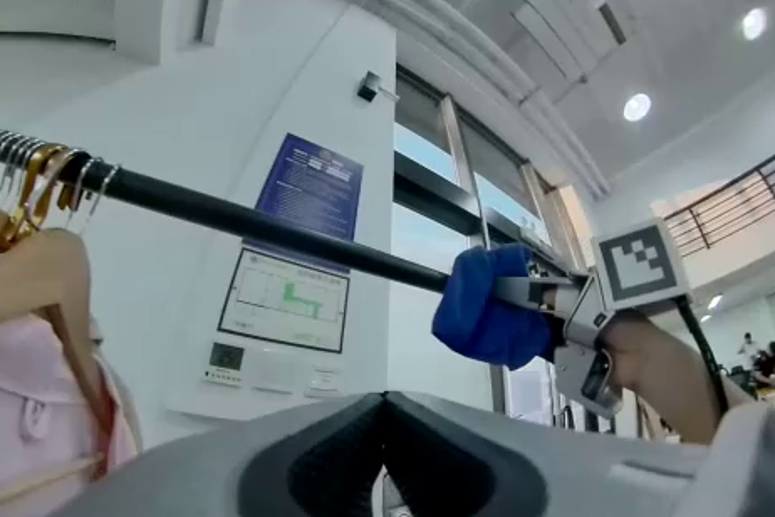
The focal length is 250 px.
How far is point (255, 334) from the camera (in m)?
0.52
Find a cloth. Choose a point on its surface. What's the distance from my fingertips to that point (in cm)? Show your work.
Where the fingertips would meet: pixel (401, 390), depth ≈ 11.0 cm
Cloth: pixel (487, 329), depth ≈ 25.6 cm
Ahead = object depth - fingertip depth = 25.6 - 11.0 = 14.6 cm
Right of the fingertips ≈ 10.2 cm
Down from the fingertips ≈ 0.6 cm
Total distance = sqrt(ahead^2 + right^2 + down^2) = sqrt(14.6^2 + 10.2^2 + 0.6^2) = 17.8 cm
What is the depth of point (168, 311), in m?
0.44
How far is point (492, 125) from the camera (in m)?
2.98
